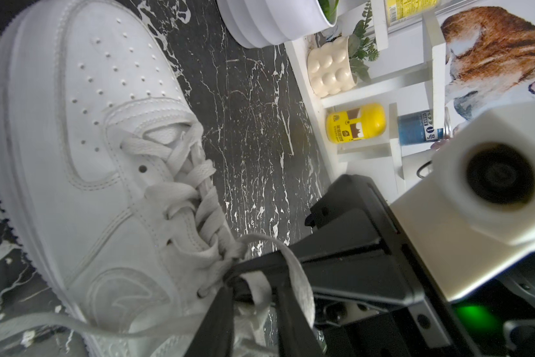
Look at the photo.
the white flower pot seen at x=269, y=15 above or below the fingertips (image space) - Above
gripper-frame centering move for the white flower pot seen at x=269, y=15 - Right by 1.4 cm; up by 12.7 cm
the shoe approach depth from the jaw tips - 3.4 cm
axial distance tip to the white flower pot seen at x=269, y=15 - 22.4 cm
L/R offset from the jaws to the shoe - Left by 7.6 cm
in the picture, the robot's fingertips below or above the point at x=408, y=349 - Above
